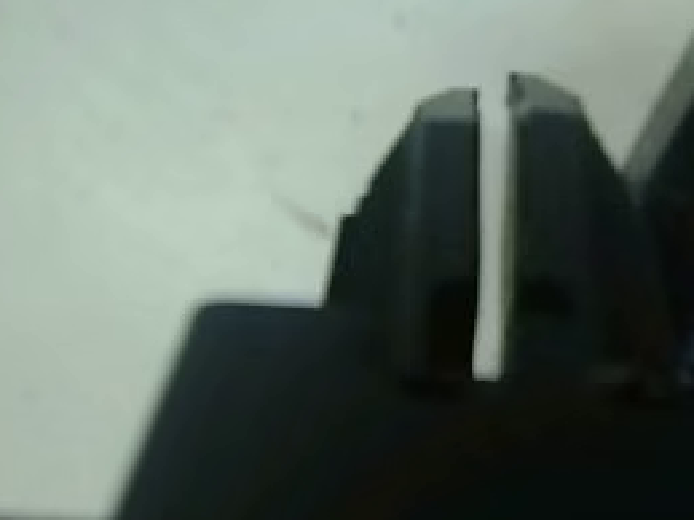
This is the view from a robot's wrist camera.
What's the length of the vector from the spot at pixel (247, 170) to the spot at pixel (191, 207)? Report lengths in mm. ~13 millimetres
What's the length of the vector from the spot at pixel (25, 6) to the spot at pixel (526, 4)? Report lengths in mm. ~91 millimetres
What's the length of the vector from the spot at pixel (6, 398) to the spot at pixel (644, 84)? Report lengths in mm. ~134 millimetres
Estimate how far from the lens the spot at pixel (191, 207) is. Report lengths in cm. Somewhere near 15.0 centimetres.
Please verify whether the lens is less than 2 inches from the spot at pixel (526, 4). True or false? false
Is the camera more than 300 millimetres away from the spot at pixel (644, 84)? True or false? false
